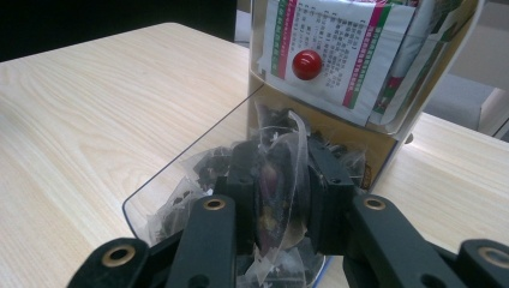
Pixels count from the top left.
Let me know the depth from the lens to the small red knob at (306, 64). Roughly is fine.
0.15 metres from the camera.

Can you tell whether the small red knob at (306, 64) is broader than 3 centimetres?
No.

